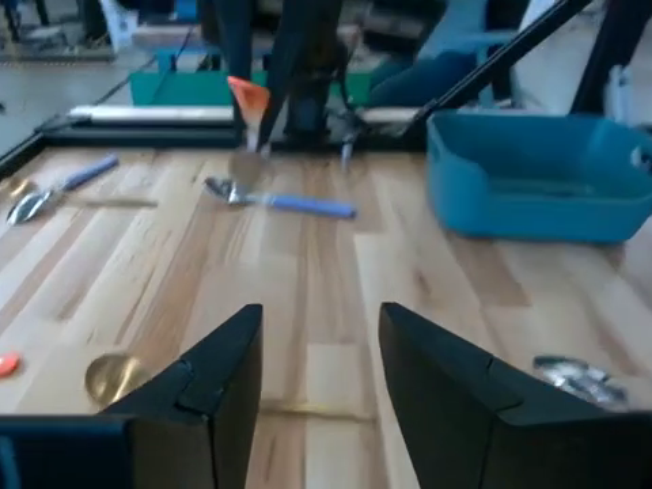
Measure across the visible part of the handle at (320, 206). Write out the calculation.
Physical size ≈ 9.3 cm
Edge pixels: (269, 199), (355, 212)
Size in pixels = √((355 − 269)² + (212 − 199)²) = 87 px
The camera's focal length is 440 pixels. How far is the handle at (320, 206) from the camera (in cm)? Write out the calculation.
Distance = focal length × physical size ÷ size in pixels = 440 × 9.3 ÷ 87 = 47.0 cm
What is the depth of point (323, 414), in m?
0.265
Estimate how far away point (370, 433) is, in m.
0.254
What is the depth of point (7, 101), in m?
3.626
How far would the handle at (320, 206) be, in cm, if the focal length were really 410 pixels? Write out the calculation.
Distance = focal length × physical size ÷ size in pixels = 410 × 9.3 ÷ 87 = 43.8 cm
